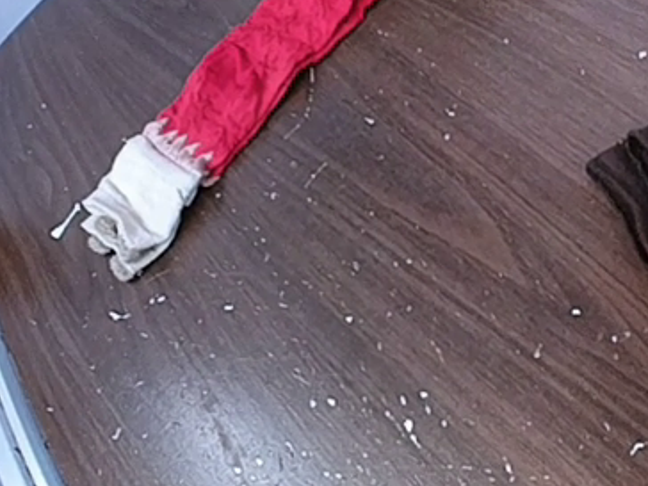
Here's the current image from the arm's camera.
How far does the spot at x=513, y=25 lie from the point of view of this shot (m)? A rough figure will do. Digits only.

0.33

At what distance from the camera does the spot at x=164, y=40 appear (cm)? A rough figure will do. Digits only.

46

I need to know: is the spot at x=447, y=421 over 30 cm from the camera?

No

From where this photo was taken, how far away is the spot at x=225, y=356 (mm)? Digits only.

318

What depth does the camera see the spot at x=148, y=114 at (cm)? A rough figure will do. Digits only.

43

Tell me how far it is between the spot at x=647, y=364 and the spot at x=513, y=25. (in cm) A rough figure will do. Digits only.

21

